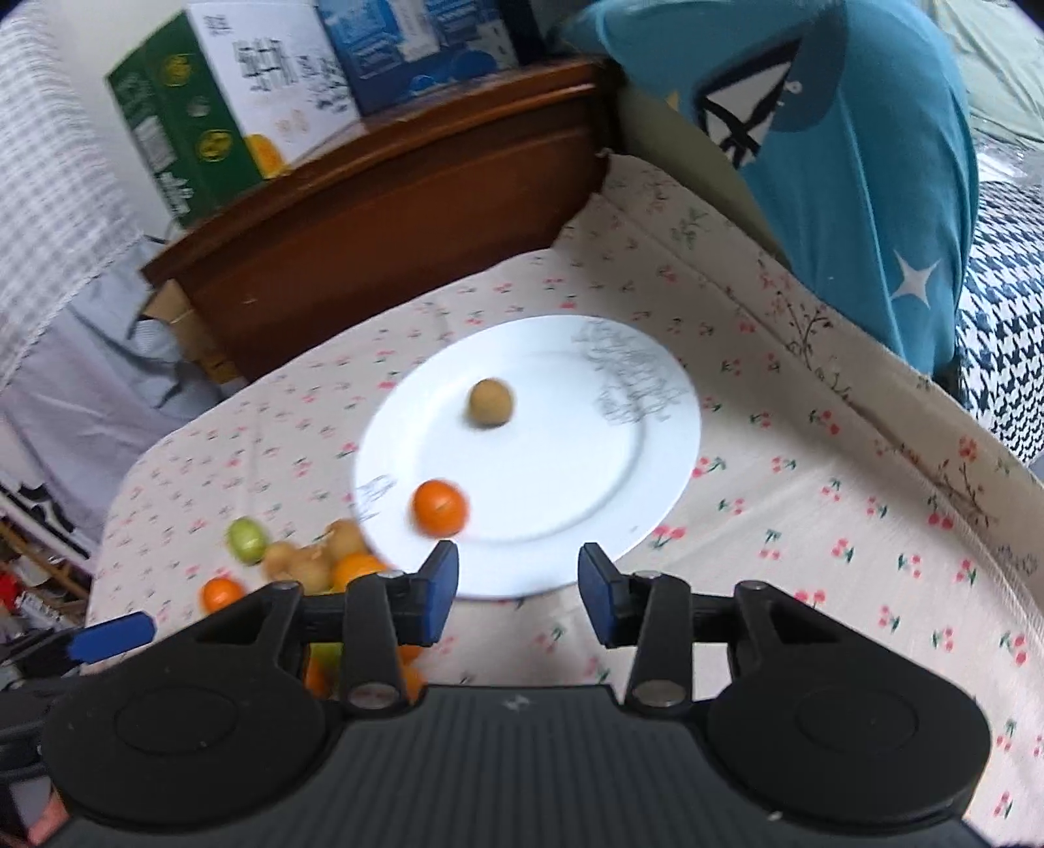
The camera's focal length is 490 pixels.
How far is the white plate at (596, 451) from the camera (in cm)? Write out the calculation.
True span ~ 20.2 cm
Opposite edges: (370, 542), (682, 369)
Span in pixels = sqrt((682 - 370)**2 + (542 - 369)**2) = 357 px
Depth = focal length * true span / span in pixels = 490 * 20.2 / 357 = 27.7 cm
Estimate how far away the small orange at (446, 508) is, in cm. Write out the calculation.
True span ~ 2.9 cm
Opposite edges: (412, 508), (468, 508)
Span in pixels = 468 - 412 = 56 px
Depth = focal length * true span / span in pixels = 490 * 2.9 / 56 = 25.4 cm
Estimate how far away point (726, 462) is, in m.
0.239
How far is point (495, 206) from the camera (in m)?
0.409
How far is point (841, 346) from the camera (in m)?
0.185
